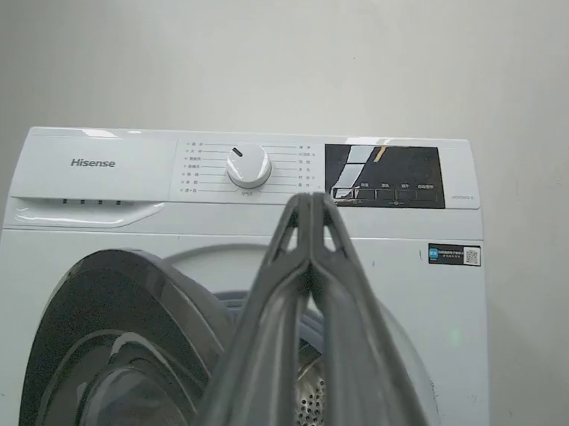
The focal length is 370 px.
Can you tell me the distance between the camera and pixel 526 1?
0.955 meters

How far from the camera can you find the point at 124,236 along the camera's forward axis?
1.497 feet

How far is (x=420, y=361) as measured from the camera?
0.434m

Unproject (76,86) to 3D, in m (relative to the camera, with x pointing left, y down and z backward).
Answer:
(0.570, -0.347, -1.015)

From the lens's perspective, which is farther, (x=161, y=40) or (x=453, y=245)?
(x=161, y=40)

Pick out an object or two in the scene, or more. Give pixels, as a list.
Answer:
- door (127,297)

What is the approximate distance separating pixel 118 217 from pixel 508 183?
95.4 cm

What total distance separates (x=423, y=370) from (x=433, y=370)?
1.6cm

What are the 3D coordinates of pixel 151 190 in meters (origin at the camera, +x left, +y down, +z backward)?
(0.165, -0.028, -0.466)

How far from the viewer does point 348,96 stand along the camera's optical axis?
3.235 feet

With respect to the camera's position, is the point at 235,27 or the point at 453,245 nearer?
the point at 453,245

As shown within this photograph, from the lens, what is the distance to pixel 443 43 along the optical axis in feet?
3.213

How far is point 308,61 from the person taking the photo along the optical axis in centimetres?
99.2

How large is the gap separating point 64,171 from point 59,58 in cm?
72.6

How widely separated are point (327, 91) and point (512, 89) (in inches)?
21.33

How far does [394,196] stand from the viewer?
456mm

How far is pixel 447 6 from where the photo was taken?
975 mm
